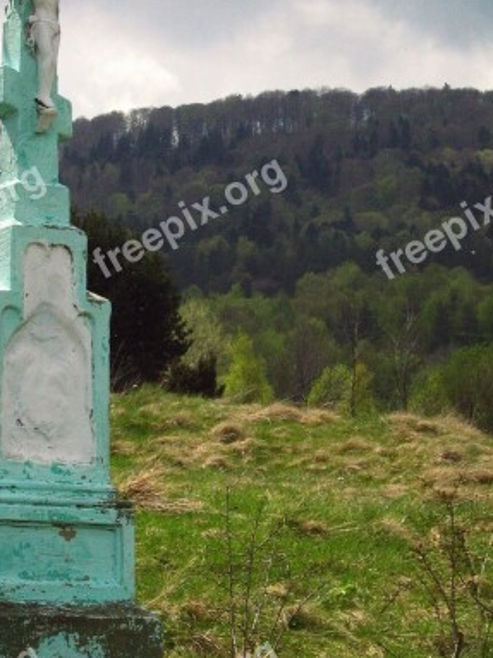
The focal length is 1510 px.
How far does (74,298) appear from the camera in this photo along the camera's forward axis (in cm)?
755

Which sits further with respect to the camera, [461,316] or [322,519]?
[461,316]

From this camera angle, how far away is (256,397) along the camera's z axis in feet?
94.8

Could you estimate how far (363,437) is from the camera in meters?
20.5

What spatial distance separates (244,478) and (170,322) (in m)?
15.3

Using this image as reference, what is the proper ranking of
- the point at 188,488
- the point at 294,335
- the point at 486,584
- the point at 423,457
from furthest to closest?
1. the point at 294,335
2. the point at 423,457
3. the point at 188,488
4. the point at 486,584

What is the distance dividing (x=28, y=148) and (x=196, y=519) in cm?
723

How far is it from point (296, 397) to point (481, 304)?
21294 mm

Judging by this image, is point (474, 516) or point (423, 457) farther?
point (423, 457)

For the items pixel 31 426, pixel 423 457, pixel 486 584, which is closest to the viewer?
pixel 31 426

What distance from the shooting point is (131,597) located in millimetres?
7331

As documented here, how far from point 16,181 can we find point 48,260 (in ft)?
1.57

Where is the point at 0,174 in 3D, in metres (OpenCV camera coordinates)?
(-1.28, -0.81, 7.85)

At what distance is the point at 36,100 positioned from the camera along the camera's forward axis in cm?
783

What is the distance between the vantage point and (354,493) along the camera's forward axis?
54.8ft

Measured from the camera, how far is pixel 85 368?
748 centimetres

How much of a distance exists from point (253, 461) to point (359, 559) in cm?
536

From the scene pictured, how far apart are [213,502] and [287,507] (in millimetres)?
746

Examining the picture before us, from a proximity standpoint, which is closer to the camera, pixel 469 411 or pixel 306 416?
pixel 306 416

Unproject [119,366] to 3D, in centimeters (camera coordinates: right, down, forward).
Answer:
(-256, 76, 3041)

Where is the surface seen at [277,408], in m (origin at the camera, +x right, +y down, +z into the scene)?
(0.44, 1.12, 21.45)

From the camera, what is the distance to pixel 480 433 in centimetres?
2226

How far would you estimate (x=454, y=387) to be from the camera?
114 feet
